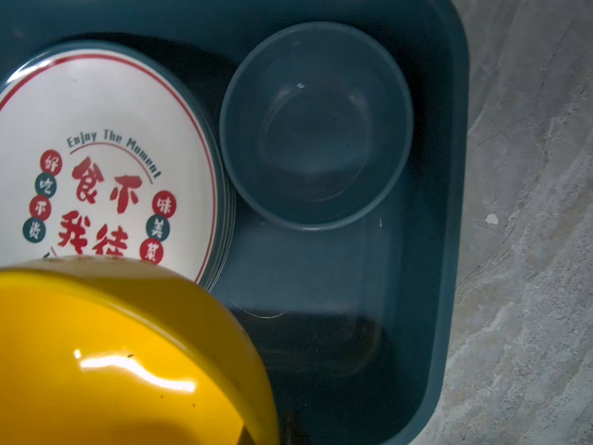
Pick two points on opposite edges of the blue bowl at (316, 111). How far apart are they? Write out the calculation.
True span ≈ 11.5 cm
Edges: (220, 126), (412, 126)
Apparent span = 412 − 220 = 192 px
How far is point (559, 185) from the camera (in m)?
0.212
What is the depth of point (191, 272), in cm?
20.4
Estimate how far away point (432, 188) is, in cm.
17.1
